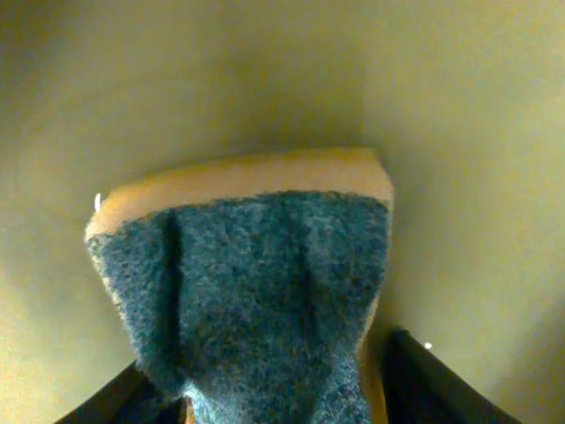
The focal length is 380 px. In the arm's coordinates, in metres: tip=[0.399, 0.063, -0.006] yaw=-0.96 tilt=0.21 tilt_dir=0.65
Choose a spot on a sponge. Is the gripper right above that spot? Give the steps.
Sponge: pixel (263, 271)
Going straight down, the gripper lands at: (284, 348)
Offset right in the image ~ -0.003 m
Offset up in the image ~ 0.029 m
Image right, in the arm's axes = (cos(yaw), sin(yaw)) = (cos(-0.96), sin(-0.96)) = (0.574, -0.819)
Image up, in the arm's axes = (-sin(yaw), cos(yaw)) = (0.819, 0.574)
Move = offset right * image right + offset up * image up = -0.003 * (0.574, -0.819) + 0.029 * (0.819, 0.574) = (0.022, 0.019) m
Target = tip + move = (0.399, 0.063) + (0.022, 0.019) = (0.421, 0.082) m
Distance to move = sqrt(0.022**2 + 0.019**2) = 0.029 m
Lined up (within 0.02 m)? 0.029 >= 0.02, so no
